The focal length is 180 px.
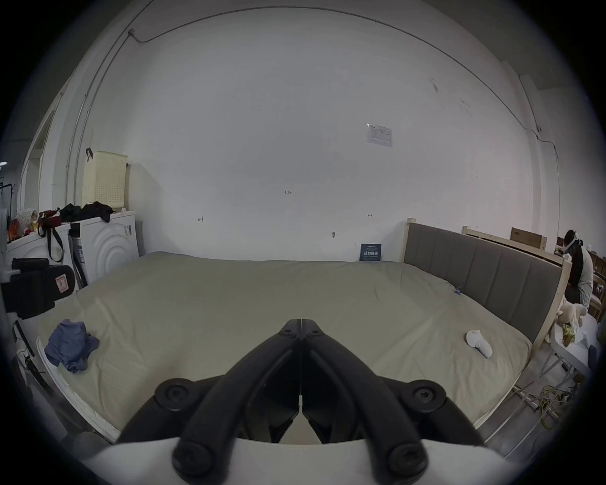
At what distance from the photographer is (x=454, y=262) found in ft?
2.435

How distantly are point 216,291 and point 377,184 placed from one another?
1.244 m

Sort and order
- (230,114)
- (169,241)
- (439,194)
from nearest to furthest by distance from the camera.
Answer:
(230,114) < (169,241) < (439,194)

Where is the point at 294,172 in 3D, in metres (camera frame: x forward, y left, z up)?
(1.163, 0.058, 0.479)

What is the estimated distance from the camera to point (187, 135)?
1.023 m

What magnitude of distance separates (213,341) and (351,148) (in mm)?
1351

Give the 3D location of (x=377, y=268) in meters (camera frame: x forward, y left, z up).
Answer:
(1.084, -0.475, -0.167)

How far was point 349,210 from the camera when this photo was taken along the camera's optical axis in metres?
1.248

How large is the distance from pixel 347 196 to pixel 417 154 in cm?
76.4

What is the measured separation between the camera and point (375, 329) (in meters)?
0.519

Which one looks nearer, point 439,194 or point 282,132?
point 282,132

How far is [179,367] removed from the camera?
0.997ft

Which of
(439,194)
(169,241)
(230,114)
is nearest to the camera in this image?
(230,114)

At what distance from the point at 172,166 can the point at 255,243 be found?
0.912 metres

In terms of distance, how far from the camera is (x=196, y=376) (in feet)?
0.963

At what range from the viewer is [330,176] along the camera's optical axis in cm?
118.7

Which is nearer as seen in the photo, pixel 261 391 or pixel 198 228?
pixel 261 391

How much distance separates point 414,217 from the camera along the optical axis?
130.2 centimetres

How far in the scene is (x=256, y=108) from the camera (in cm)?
103.3

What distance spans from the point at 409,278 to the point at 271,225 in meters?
0.944

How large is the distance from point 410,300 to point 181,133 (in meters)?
1.822

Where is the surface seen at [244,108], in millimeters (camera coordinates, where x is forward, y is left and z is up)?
(1023, 430, 982)

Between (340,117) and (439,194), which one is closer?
(340,117)
